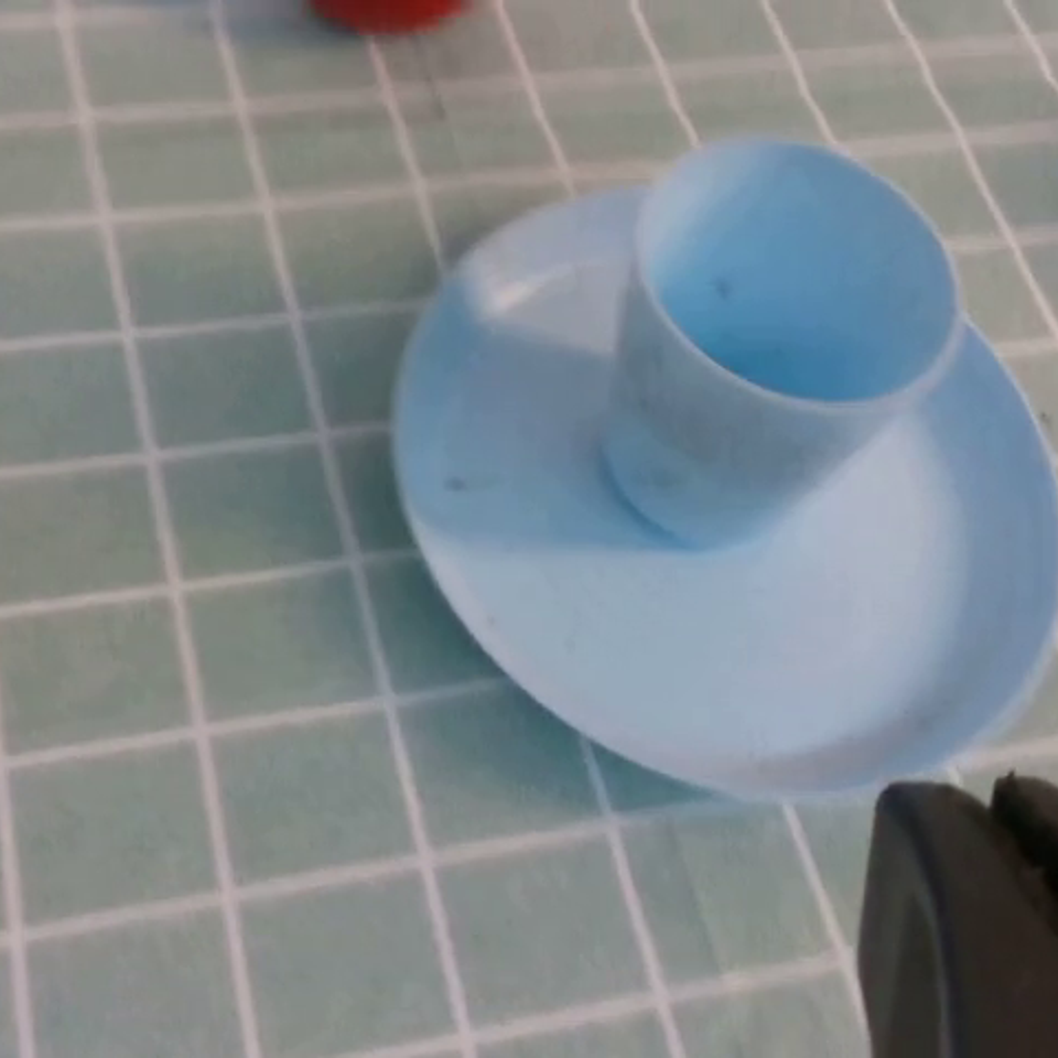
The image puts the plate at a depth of 35.9 cm.
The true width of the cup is 9.6 cm.
